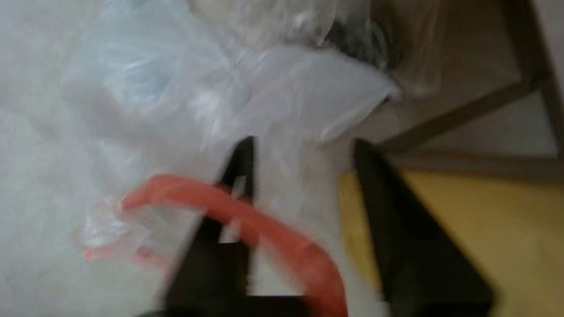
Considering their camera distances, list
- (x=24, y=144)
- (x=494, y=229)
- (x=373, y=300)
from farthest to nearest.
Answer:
(x=373, y=300)
(x=24, y=144)
(x=494, y=229)

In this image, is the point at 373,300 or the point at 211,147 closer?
the point at 211,147

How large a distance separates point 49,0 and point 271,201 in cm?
35.6

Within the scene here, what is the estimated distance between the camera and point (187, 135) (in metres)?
0.399

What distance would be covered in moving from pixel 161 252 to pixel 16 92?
250 millimetres

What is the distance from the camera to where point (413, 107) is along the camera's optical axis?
420 mm

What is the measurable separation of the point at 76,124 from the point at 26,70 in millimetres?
79

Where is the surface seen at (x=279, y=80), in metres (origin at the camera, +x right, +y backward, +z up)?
(-0.004, -0.419, 0.105)

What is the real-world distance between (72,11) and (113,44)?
56mm

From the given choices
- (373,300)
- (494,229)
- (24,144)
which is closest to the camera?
(494,229)

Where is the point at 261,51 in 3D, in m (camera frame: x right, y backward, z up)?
(-0.028, -0.410, 0.140)

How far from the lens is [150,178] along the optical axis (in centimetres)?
39.1

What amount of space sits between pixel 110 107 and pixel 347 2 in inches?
12.19

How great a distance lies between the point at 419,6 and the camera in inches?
15.52

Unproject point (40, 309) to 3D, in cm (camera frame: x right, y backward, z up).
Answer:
(-29.0, -37.1, -18.1)

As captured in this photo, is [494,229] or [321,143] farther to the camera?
[321,143]

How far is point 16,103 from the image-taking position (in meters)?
0.354

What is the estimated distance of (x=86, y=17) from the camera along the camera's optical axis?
36.7cm

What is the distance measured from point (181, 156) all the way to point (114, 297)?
0.634 feet

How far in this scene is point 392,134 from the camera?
0.440 meters

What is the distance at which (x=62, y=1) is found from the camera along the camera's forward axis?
360 mm

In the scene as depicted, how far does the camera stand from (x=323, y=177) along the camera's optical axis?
0.443 meters

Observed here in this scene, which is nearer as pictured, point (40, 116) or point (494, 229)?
point (494, 229)
